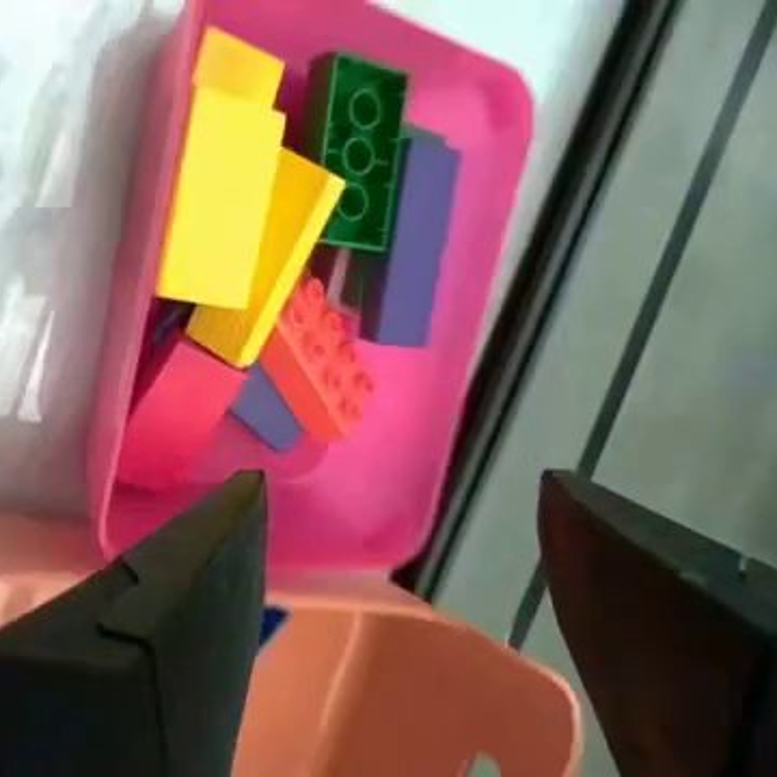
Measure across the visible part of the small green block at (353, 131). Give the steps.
Physical size: about 6.2 cm
Endpoints: (343, 244), (360, 59)
Size in pixels = sqrt((360 - 343)^2 + (244 - 59)^2) = 186 px
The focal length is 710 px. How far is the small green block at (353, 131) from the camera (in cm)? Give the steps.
Depth = focal length * physical size / size in pixels = 710 * 6.2 / 186 = 23.7 cm
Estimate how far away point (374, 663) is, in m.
0.345
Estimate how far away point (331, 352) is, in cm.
27.7
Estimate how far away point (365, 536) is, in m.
0.277
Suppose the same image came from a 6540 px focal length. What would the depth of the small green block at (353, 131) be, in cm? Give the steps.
Depth = focal length * physical size / size in pixels = 6540 * 6.2 / 186 = 218.0 cm
